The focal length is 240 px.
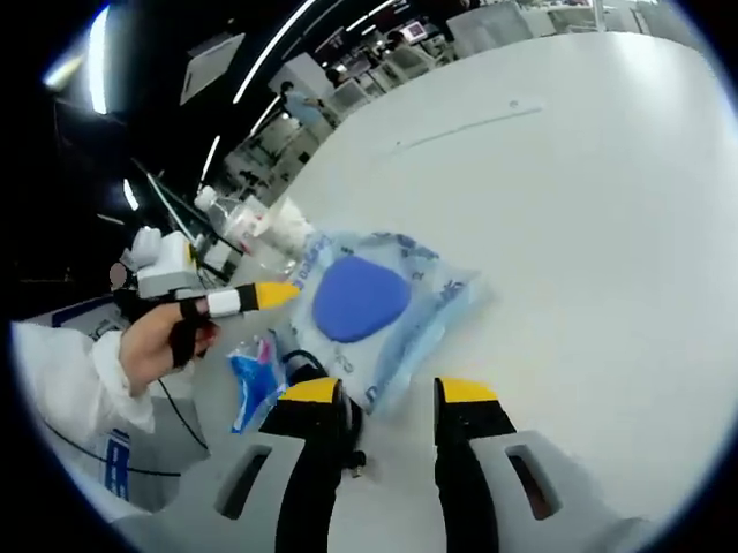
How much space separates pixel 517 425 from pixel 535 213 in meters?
0.138

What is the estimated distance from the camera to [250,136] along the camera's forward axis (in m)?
3.928

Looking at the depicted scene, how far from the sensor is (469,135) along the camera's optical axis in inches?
10.12

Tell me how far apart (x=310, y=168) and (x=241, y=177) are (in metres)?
4.646

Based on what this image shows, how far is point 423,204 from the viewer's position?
0.234m

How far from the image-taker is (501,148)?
209 mm

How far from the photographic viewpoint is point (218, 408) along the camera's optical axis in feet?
0.918

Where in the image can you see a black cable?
(301, 368)

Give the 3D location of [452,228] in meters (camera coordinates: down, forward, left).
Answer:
(-0.033, 0.193, -0.057)

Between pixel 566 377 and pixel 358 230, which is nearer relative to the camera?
pixel 566 377

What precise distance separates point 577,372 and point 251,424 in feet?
0.665

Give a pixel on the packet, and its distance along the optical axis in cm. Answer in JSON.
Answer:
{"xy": [369, 305], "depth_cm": 18.1}

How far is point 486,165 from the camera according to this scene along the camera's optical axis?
20.9 centimetres

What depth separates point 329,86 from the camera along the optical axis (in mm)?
3669

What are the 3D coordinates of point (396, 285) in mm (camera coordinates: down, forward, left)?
(12, 179, -10)

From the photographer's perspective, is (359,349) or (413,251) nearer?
(359,349)

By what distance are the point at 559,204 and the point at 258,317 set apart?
0.394 metres

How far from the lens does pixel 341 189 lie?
0.400 m

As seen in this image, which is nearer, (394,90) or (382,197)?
(382,197)
